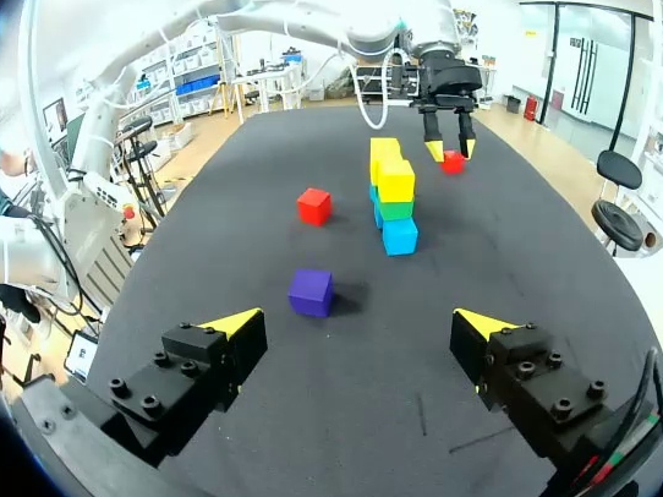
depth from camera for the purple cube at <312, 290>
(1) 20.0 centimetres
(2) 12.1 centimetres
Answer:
(1) 20.0 centimetres
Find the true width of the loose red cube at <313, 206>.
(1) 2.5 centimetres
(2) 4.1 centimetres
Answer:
(2) 4.1 centimetres
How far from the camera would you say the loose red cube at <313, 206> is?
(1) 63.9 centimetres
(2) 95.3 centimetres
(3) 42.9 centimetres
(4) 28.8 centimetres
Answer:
(4) 28.8 centimetres
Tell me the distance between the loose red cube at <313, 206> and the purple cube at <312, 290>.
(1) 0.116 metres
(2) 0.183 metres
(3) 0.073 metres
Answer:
(1) 0.116 metres
